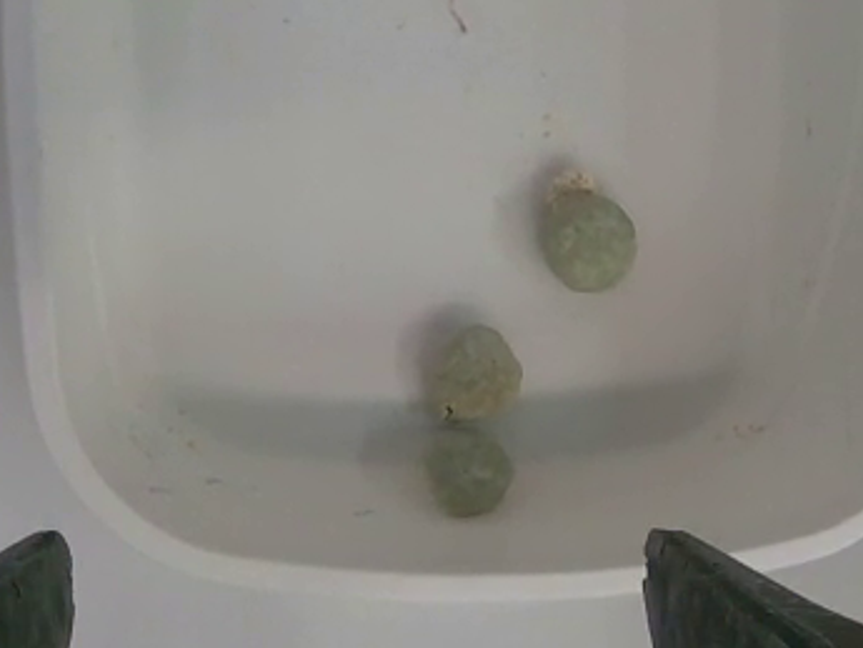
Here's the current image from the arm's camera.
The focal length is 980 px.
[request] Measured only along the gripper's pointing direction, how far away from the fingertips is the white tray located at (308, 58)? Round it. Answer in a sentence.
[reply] To be level with the white tray located at (308, 58), the gripper must still advance 23 centimeters.
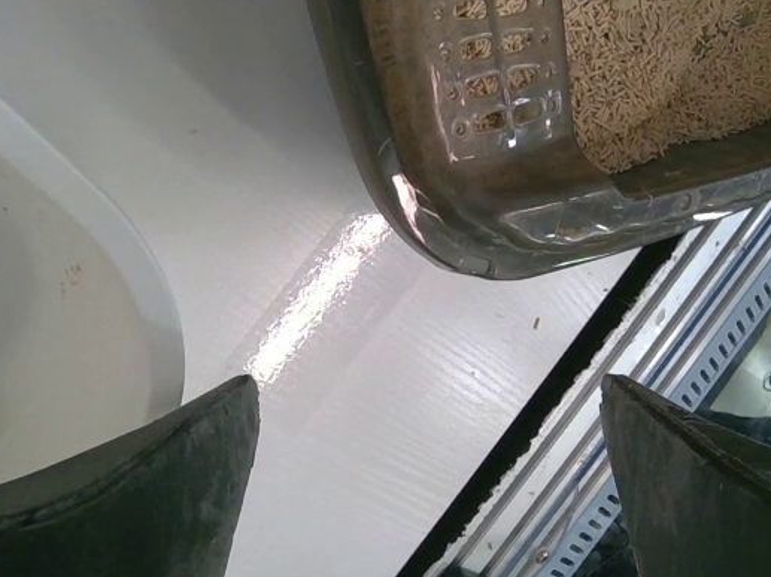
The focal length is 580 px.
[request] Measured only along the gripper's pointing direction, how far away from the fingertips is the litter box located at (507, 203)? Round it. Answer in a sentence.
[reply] To be level with the litter box located at (507, 203), the gripper must still advance 6 centimeters.
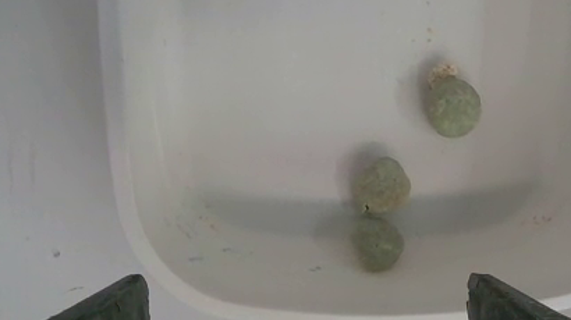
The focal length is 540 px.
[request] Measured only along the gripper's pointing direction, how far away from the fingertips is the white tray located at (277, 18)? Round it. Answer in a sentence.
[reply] To be level with the white tray located at (277, 18), the gripper must still advance 20 centimeters.
